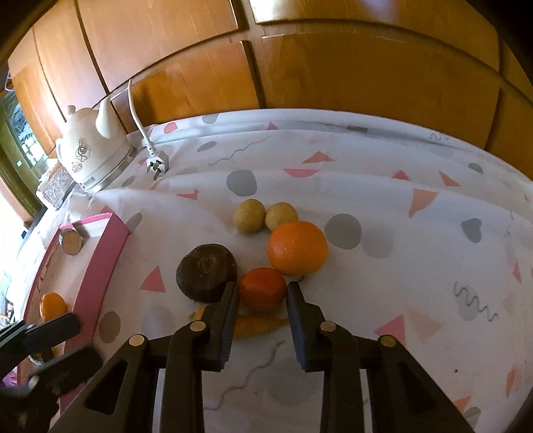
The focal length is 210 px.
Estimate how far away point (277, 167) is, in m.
0.214
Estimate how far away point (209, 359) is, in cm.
6.4
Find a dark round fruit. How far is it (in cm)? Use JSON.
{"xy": [204, 271], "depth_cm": 13.0}
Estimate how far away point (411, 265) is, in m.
0.123
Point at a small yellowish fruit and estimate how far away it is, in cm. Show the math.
Location: (280, 212)
Endpoints: (264, 221), (294, 208)
Apparent size = √((294 − 264)² + (221 − 208)²) = 33 px
True size ≈ 2.4 cm
Distance from the camera = focal length × true size ÷ apparent size = 210 × 2.4 ÷ 33 = 15.3 cm
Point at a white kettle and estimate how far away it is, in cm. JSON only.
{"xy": [97, 154], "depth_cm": 26.7}
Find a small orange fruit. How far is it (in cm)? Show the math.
Location: (296, 245)
Endpoints: (267, 247), (327, 247)
Apparent size = 327 − 267 = 60 px
True size ≈ 3.7 cm
Distance from the camera = focal length × true size ÷ apparent size = 210 × 3.7 ÷ 60 = 12.9 cm
